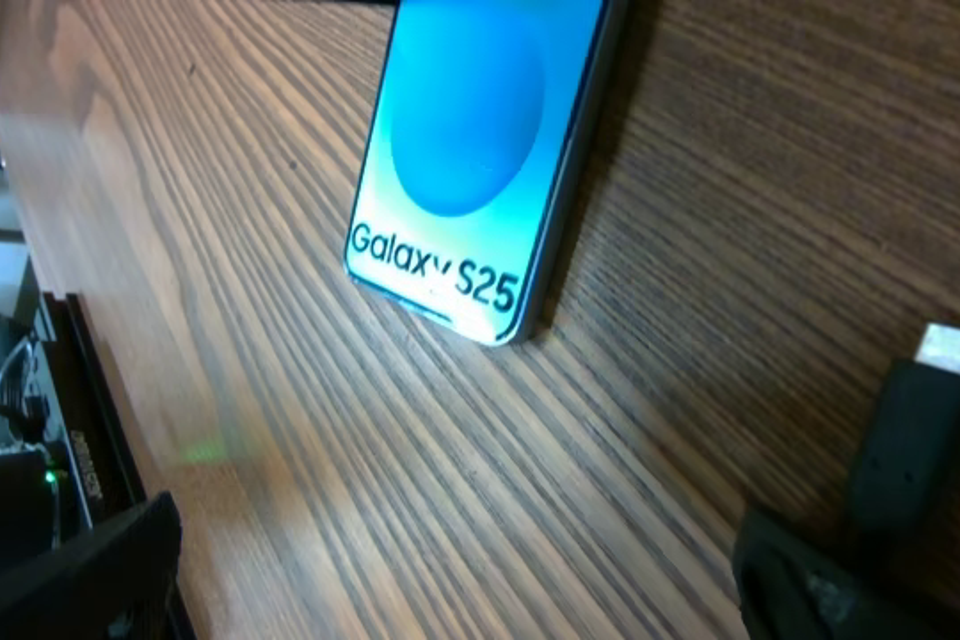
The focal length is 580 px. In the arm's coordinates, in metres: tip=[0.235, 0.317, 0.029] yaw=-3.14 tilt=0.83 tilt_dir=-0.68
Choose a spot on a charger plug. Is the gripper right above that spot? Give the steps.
Charger plug: at (918, 418)
Spot straight below the gripper: (578, 487)
Offset right in the image: about 0.060 m
Offset up in the image: about 0.020 m
Image right, in the arm's axes = (cos(yaw), sin(yaw)) = (cos(-3.14), sin(-3.14)) = (-1.000, -0.002)
Image up, in the arm's axes = (-sin(yaw), cos(yaw)) = (0.002, -1.000)
Move = offset right * image right + offset up * image up = 0.060 * (-1.000, -0.002) + 0.020 * (0.002, -1.000) = (-0.060, -0.020) m
New position = tip + move = (0.235, 0.317) + (-0.060, -0.020) = (0.175, 0.297) m
Length of the move = sqrt((-0.060)^2 + (-0.020)^2) = 0.063 m
Lined up (within 0.02 m)? 0.063 >= 0.02, so no
